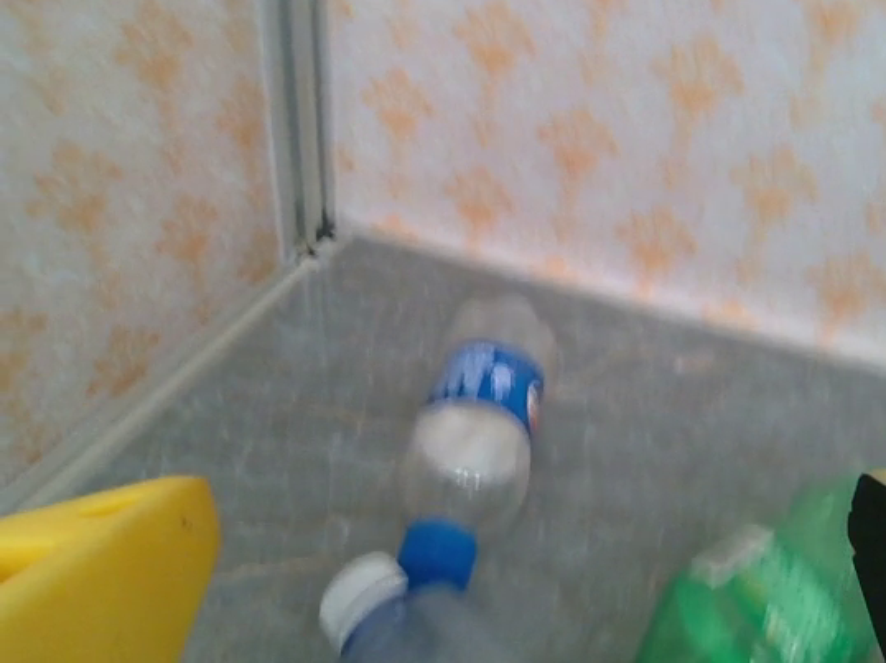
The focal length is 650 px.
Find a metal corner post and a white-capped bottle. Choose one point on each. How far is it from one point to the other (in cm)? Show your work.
Metal corner post: pixel (298, 55), depth ~ 47.2 cm
White-capped bottle: pixel (371, 604), depth ~ 22.9 cm
Offset in the image plane ~ 29.7 cm
Depth offset = 47.2 - 22.9 = 24.3 cm
Total distance = sqrt(offset in the image plane**2 + depth offset**2) = sqrt(29.7**2 + 24.3**2) = 38.4 cm
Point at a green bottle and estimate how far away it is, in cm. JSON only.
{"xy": [758, 598], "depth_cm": 22.9}
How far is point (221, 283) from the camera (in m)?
0.483
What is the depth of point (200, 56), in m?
0.404
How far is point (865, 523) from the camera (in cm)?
8.9
